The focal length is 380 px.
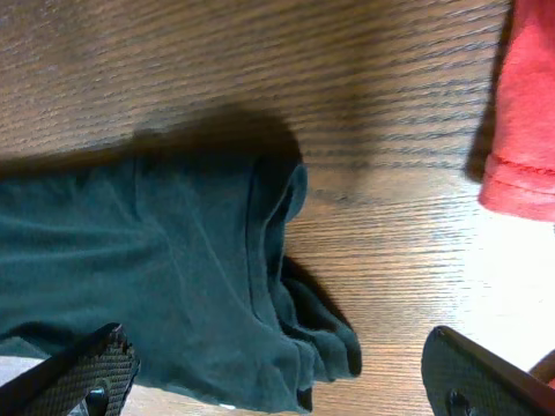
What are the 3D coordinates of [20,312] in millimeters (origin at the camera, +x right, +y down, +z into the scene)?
(-147, 60, 213)

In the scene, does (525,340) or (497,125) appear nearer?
(497,125)

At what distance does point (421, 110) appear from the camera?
0.358 ft

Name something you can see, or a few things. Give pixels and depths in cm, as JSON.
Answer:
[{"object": "shirt", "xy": [141, 266], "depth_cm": 16.9}]

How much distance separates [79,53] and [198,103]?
0.151 ft

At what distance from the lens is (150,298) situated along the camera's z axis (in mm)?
179

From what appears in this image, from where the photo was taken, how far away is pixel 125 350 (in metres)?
0.092

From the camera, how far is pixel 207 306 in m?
0.165

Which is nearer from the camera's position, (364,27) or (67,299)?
(364,27)

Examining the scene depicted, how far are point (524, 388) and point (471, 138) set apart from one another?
2.80 inches

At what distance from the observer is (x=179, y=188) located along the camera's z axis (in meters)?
0.133

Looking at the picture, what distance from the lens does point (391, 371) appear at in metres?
0.166

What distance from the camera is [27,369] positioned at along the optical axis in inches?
10.27

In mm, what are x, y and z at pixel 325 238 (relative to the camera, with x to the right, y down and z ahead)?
(18, 11, 140)

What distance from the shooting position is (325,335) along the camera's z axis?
0.156 m

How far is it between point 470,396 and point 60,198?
16.1 centimetres

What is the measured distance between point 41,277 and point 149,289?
65 millimetres
